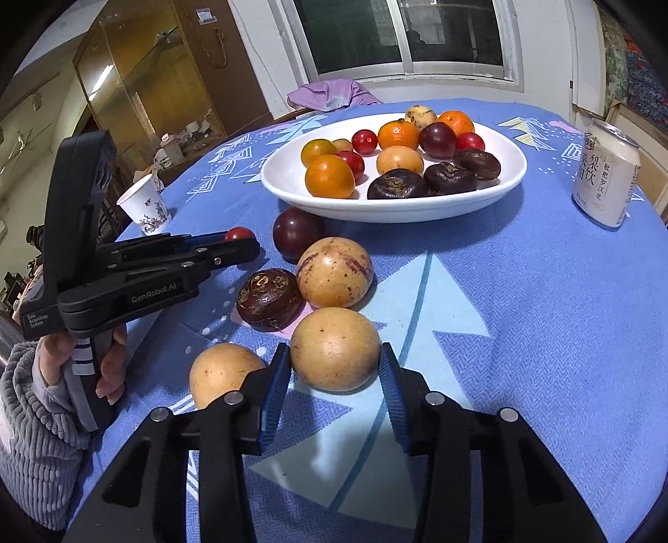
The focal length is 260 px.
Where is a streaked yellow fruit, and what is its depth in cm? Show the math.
Location: (335, 272)
Edges: (297, 272), (373, 272)
Size in the image = 373 - 297 = 76 px
Actual size ≈ 4.3 cm
Depth = focal length × actual size / size in the image = 260 × 4.3 / 76 = 14.7 cm
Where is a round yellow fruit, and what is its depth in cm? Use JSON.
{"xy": [335, 349], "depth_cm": 10.9}
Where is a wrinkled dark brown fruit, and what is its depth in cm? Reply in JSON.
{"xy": [271, 299], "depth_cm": 14.7}
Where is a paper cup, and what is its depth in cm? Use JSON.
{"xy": [145, 209], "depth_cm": 29.1}
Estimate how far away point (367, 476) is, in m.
0.09
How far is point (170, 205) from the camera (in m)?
0.39
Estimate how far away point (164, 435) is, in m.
0.05
